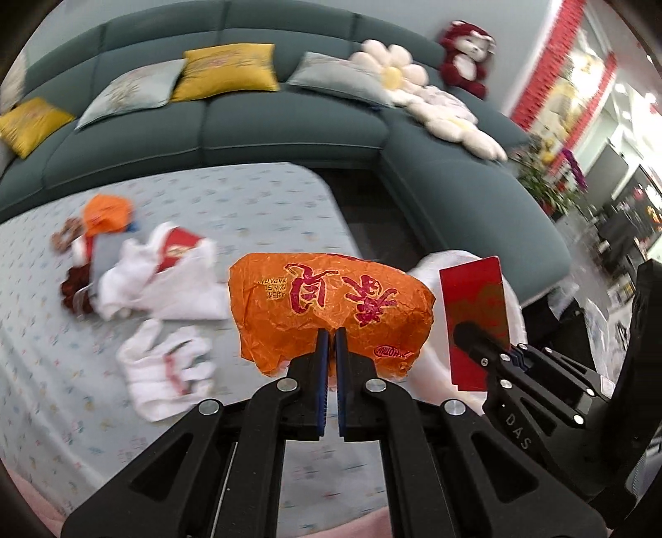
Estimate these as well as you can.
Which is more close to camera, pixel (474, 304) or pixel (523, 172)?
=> It looks like pixel (474, 304) is nearer.
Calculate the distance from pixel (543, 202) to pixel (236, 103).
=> approx 192.8 cm
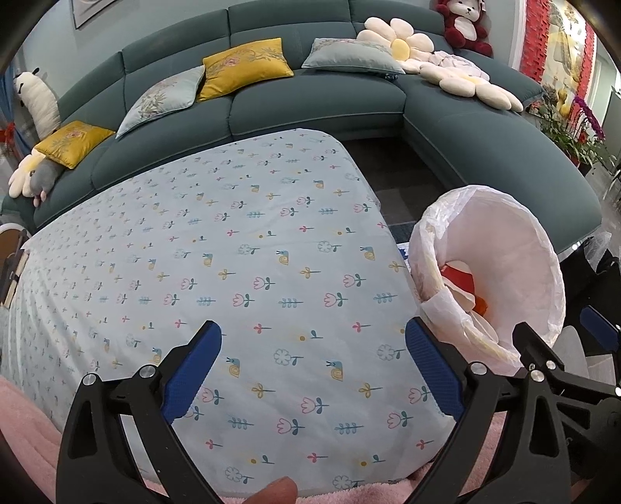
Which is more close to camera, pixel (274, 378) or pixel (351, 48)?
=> It looks like pixel (274, 378) is nearer.
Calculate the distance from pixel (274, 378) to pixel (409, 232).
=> approx 77.5 cm
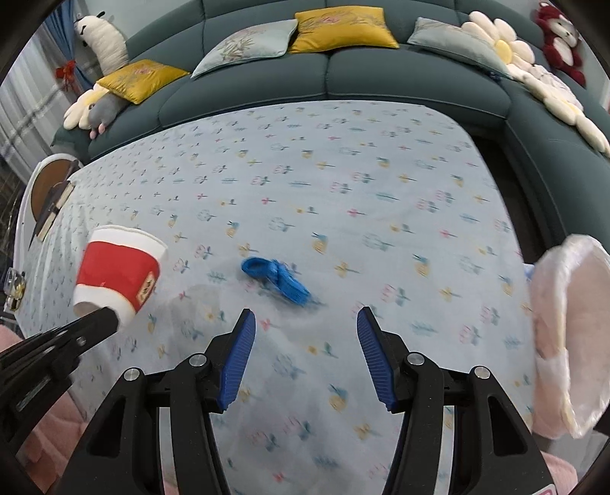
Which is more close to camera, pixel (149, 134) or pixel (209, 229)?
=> It looks like pixel (209, 229) is nearer.
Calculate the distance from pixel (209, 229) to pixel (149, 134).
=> approx 94.8 cm
